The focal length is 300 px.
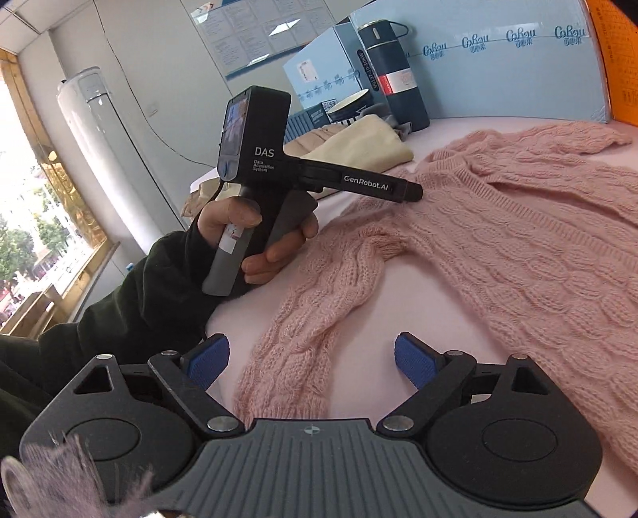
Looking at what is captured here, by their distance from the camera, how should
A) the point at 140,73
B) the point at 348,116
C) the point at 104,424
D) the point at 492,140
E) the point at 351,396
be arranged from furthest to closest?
the point at 140,73
the point at 348,116
the point at 492,140
the point at 351,396
the point at 104,424

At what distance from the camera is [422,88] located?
491 millimetres

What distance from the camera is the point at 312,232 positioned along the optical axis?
10.38 inches

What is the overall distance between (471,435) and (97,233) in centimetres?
275.5

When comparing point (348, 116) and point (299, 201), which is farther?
point (348, 116)

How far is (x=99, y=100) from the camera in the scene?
1.36 meters

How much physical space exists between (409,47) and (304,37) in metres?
2.43

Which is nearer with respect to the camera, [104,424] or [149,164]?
[104,424]

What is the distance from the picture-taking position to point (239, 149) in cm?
20.3

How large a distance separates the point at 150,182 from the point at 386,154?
1.94 meters

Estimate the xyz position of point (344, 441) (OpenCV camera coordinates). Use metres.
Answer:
(0.006, 0.034, 0.051)

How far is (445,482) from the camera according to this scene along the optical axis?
0.04 metres

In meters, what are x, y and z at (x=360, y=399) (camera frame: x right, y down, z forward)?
(0.025, 0.068, 0.143)

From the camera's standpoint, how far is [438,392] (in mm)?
67

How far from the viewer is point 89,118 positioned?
133.3cm

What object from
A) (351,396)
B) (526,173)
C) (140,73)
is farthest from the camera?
(140,73)

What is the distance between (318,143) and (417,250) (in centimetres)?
40.5

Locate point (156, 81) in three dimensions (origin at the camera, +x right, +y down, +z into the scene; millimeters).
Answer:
(-1276, -1515, 1812)

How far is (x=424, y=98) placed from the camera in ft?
1.66

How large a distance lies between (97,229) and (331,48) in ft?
7.85

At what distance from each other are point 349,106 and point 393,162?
28.4cm

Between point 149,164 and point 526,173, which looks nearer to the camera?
point 526,173

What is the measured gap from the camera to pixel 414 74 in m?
0.48
